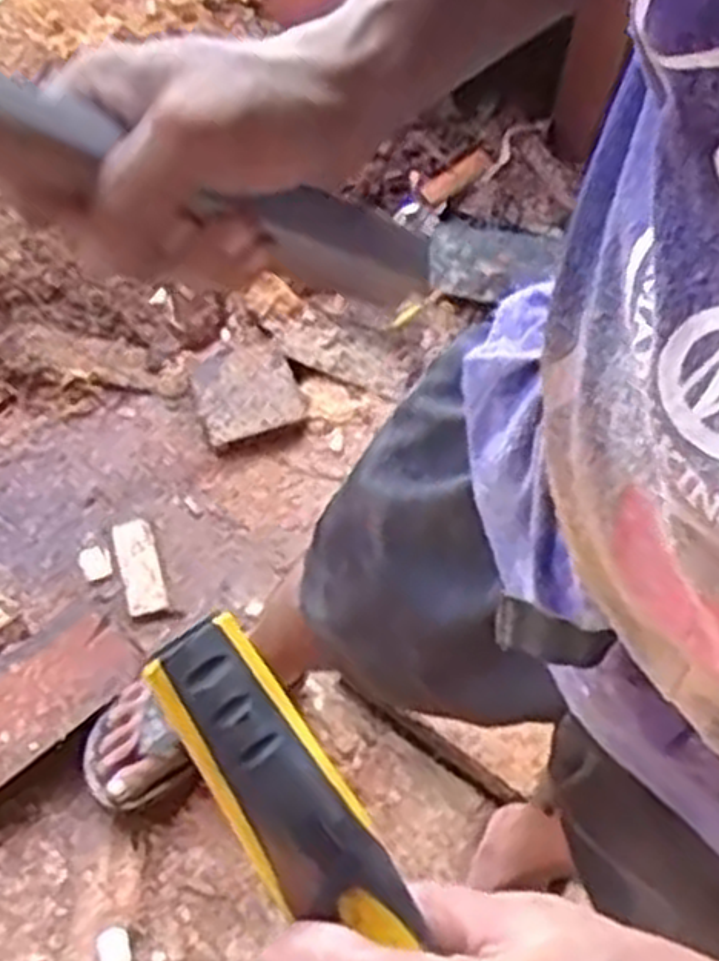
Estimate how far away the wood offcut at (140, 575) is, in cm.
129.4
